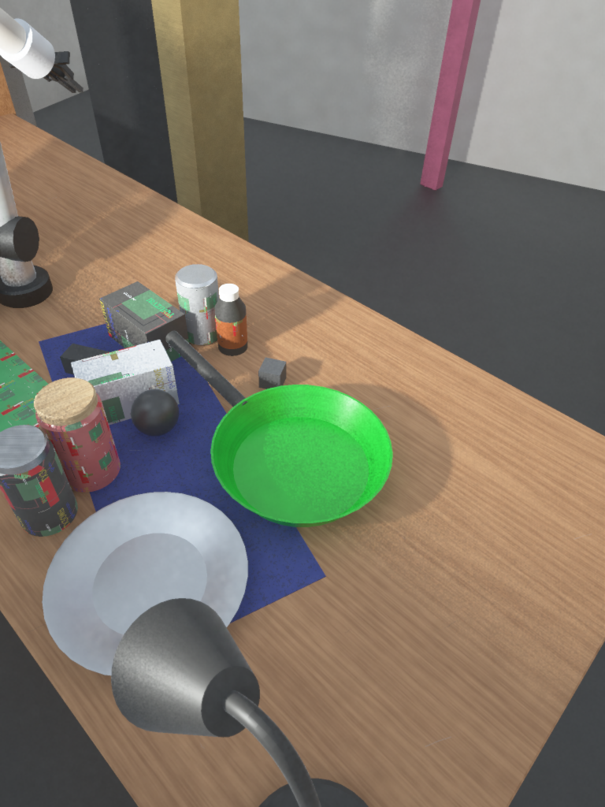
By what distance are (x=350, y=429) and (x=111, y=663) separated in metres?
0.43

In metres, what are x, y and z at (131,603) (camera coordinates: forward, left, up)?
(0.645, 0.191, -0.224)

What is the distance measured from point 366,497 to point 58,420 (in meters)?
0.38

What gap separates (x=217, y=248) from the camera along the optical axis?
1203 mm

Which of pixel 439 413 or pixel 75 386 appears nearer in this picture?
pixel 75 386

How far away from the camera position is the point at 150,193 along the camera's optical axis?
4.507ft

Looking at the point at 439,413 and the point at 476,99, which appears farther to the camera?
the point at 476,99

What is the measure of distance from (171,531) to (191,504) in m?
0.04

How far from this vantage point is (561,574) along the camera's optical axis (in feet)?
2.27

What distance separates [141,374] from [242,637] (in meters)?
0.38

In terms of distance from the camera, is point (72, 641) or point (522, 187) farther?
point (522, 187)

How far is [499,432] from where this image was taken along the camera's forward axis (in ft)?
2.80

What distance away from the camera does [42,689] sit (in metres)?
1.25

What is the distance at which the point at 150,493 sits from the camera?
2.390 ft

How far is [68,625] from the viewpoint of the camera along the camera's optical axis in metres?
0.61

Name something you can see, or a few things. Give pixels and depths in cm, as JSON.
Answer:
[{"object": "cube", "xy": [272, 373], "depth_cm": 88.0}, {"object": "box", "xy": [128, 377], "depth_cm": 79.8}]

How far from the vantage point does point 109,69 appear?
2055mm

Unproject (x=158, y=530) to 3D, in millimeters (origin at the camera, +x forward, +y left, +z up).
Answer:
(711, 178, -157)
